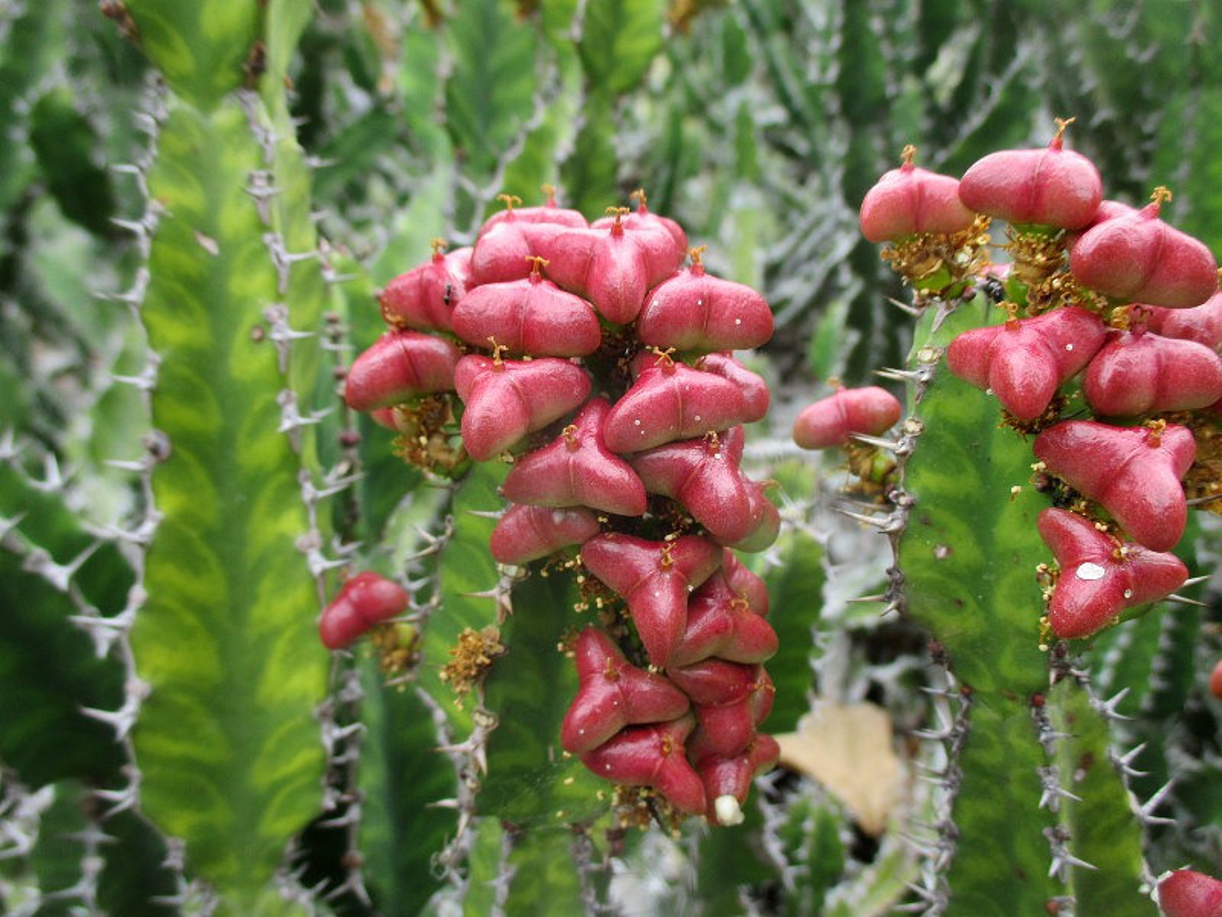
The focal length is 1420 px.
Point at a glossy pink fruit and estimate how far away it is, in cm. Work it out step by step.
Pixel: (1027, 356)
Endpoints: (956, 375), (1106, 335)
Size in the image = √((1106 - 956)² + (375 - 335)²) = 155 px
Physical size ≈ 1.7 cm
Depth = focal length · physical size / size in the image = 1420 · 1.7 / 155 = 15.6 cm
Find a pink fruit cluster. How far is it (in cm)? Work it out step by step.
Pixel: (613, 469)
Endpoints: (512, 199), (737, 813)
Size in the image = √((737 - 512)² + (813 - 199)²) = 654 px
Physical size ≈ 7.6 cm
Depth = focal length · physical size / size in the image = 1420 · 7.6 / 654 = 16.5 cm
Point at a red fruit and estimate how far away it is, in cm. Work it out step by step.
Pixel: (1125, 474)
Endpoints: (1045, 430), (1187, 511)
Size in the image = √((1187 - 1045)² + (511 - 430)²) = 163 px
Physical size ≈ 1.8 cm
Depth = focal length · physical size / size in the image = 1420 · 1.8 / 163 = 15.7 cm
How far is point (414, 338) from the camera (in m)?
0.180
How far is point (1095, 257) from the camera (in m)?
0.158
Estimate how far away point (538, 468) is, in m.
0.161
